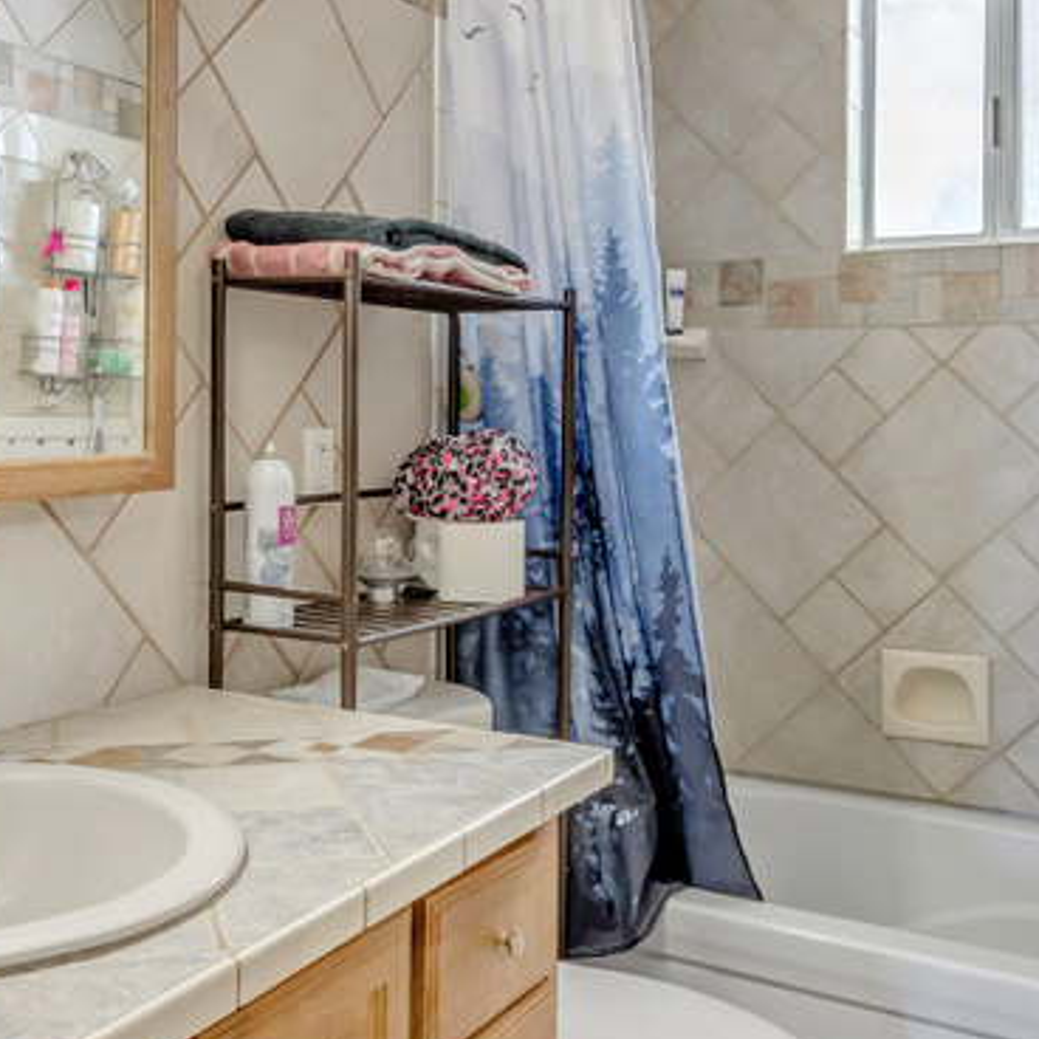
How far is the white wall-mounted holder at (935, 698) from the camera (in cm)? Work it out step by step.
Opposite edges: (880, 697), (991, 697)
Actual span ≈ 21.4 cm
Span in the image = 991 - 880 = 111 px
Focal length ≈ 1300 px
Depth = focal length * actual span / span in the image = 1300 * 21.4 / 111 = 250.6 cm
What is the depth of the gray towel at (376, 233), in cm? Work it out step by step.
Opposite edges: (223, 223), (520, 255)
Actual span ≈ 37.8 cm
Span in the image = sqrt((520 - 223)^2 + (255 - 223)^2) = 299 px
Depth = focal length * actual span / span in the image = 1300 * 37.8 / 299 = 164.3 cm
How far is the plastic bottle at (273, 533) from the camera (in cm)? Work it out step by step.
Opposite edges: (271, 439), (271, 628)
Actual span ≈ 24.1 cm
Span in the image = 628 - 439 = 189 px
Depth = focal length * actual span / span in the image = 1300 * 24.1 / 189 = 165.8 cm
